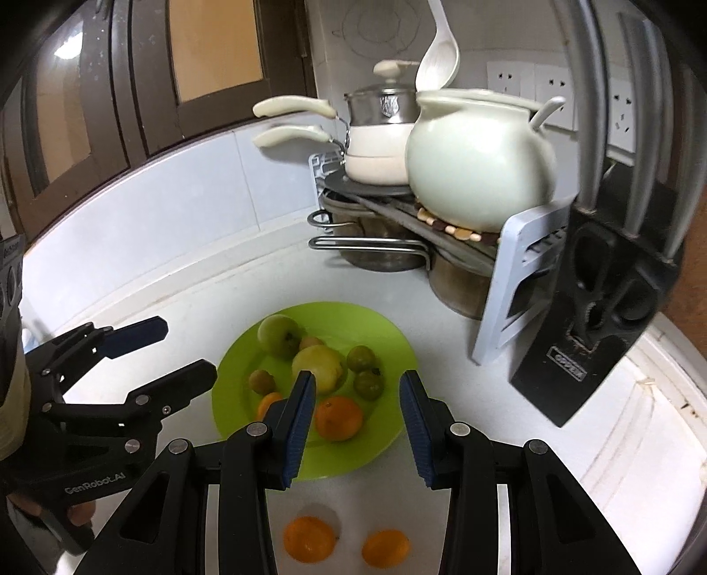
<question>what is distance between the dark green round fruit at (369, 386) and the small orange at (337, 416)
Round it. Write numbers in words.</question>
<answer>five centimetres</answer>
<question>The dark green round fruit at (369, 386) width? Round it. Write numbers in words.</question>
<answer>three centimetres</answer>
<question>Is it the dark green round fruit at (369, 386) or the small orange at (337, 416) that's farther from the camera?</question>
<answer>the dark green round fruit</answer>
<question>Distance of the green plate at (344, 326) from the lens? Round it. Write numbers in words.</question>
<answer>thirty-three centimetres</answer>
